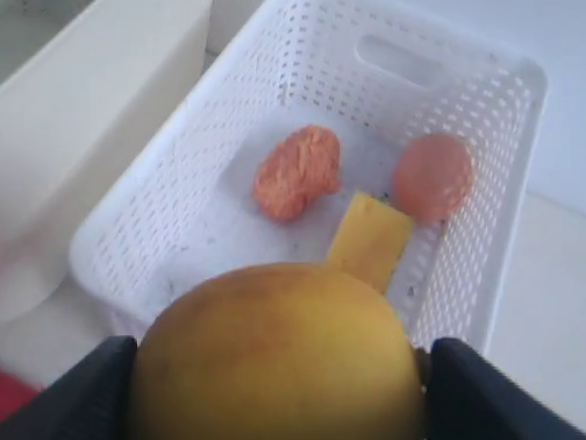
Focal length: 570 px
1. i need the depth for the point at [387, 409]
approx. 9.3 cm
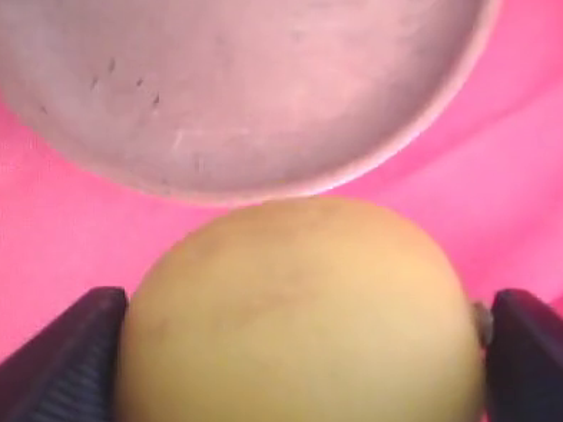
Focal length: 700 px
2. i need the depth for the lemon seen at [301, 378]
approx. 9.1 cm
